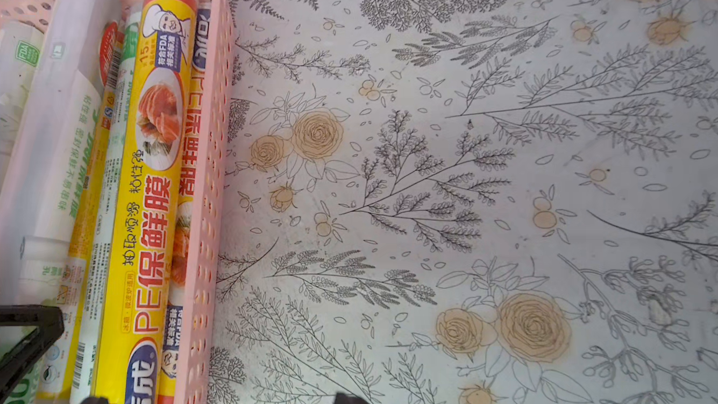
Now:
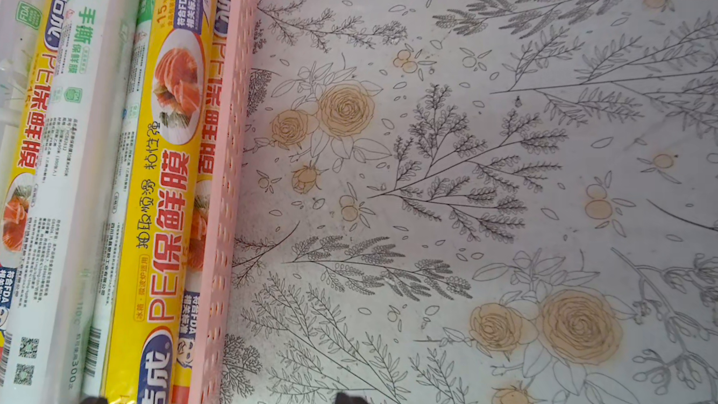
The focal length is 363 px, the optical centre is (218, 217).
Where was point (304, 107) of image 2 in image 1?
[280, 133]
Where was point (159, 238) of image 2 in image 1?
[143, 256]
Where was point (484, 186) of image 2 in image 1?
[443, 201]
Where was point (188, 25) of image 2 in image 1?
[168, 64]
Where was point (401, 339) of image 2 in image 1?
[374, 345]
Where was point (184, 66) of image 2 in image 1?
[164, 101]
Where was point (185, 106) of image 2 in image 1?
[166, 136]
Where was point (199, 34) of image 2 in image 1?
[178, 71]
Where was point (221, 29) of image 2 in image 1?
[200, 65]
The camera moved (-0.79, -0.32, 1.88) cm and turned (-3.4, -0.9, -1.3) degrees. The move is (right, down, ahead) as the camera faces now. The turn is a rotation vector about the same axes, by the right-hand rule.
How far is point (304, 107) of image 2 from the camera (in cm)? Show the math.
Same point in image 1: (280, 133)
Lens distortion: small, but non-square pixels can throw off triangulation
Depth ≈ 27.3 cm
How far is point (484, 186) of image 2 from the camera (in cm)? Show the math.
Same point in image 1: (443, 201)
Lens distortion: small
Without the rotation = (443, 201) rotated by (3.4, 0.9, 1.3) degrees = (452, 184)
Parallax in x = 452 − 484 = -32 px
Pixels from centre = 452 − 218 = 234 px
Depth = (focal length × move right − pixels from centre × move ahead) / parallax = (363 × (-0.79) − 234 × 1.88) / (-32) = (-286.77 − 439.92) / (-32) = -726.69 / (-32) = 22.7 cm
